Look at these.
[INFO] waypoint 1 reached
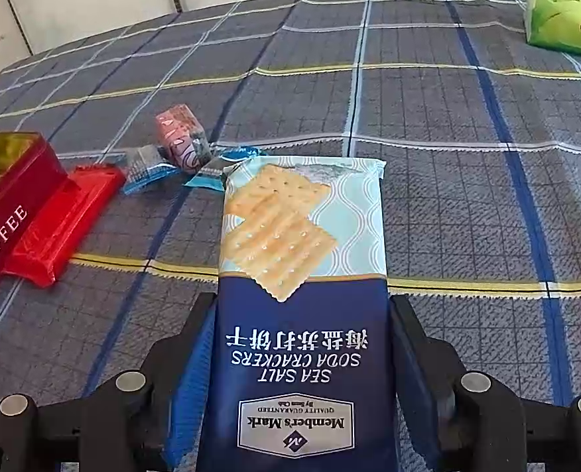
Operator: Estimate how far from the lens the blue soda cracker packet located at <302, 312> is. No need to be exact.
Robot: roughly 113 millimetres
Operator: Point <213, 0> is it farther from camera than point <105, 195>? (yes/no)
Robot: yes
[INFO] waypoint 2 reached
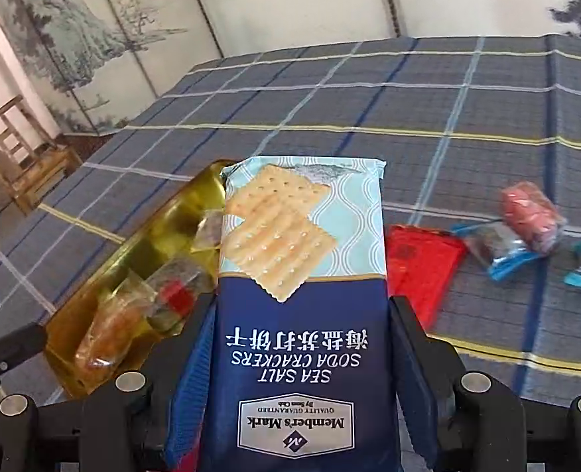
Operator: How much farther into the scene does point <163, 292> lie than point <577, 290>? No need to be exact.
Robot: roughly 86 millimetres
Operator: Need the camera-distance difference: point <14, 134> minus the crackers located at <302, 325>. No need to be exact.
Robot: roughly 1669 millimetres
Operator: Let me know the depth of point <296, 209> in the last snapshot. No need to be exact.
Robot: roughly 131 millimetres
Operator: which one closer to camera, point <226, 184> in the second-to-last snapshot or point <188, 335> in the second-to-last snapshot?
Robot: point <188, 335> in the second-to-last snapshot
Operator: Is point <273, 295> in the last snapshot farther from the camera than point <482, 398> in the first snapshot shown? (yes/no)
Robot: yes
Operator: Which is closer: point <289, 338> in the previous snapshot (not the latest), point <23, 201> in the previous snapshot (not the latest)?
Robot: point <289, 338> in the previous snapshot (not the latest)
